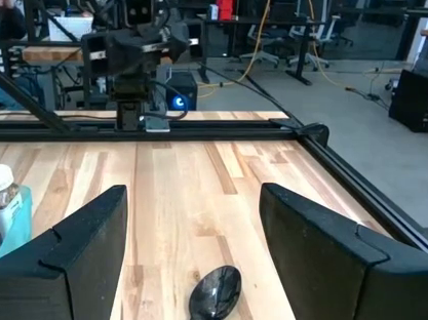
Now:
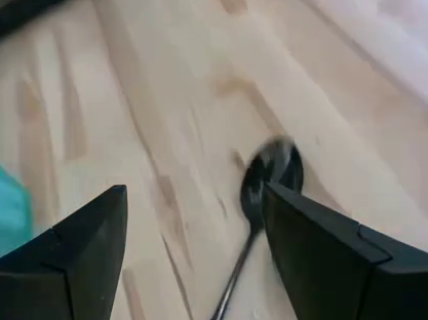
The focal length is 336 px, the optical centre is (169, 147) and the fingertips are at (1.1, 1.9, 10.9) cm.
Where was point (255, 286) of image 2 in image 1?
out of view
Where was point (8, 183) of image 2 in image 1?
[29, 217]
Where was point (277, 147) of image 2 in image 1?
[227, 269]
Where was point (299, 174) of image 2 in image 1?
[236, 294]
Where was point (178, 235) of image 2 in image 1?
[134, 306]
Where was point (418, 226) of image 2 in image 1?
out of view
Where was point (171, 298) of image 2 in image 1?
out of view
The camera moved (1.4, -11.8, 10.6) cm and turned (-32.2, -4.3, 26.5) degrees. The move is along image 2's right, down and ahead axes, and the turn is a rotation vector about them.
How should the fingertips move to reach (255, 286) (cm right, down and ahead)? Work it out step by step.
In image 1: out of view, so can't triangulate
Depth ≈ 24.4 cm
Right of the camera = (x − centre x) × depth ÷ focal length = (255 − 169) × 24.4 ÷ 336 = 6.2 cm
Down from the camera = (y − centre y) × depth ÷ focal length = (286 − 147) × 24.4 ÷ 336 = 10.1 cm
From the fingertips = (right, down, depth) − fingertips = (6.2, 10.1, 24.4) − (1.1, 1.9, 10.9) = (5.1, 8.2, 13.5) cm
Between the fingers? no
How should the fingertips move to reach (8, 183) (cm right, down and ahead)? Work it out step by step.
In image 1: (29, 217)
Lens distortion: small
With the camera's turn undone = (29, 217) rotated by (32.2, 4.3, -26.5) degrees = (59, 80)
Shift in y = 80 − 183 = -103 px
Pixels from centre = 80 − 147 = -67 px
Depth = (focal length × move down − pixels from centre × move ahead) ÷ shift = (336 × (-11.8) − (-67) × 10.6) ÷ (-103) = (-3964.8 − (-710.2)) ÷ (-103) = -3254.6 ÷ (-103) = 31.6 cm
Right of the camera ≈ -15.3 cm
Down from the camera ≈ 3.4 cm
From the fingertips = (right, down, depth) − fingertips = (-15.3, 3.4, 31.6) − (1.1, 1.9, 10.9) = (-16.4, 1.5, 20.7) cm
Between the fingers? no
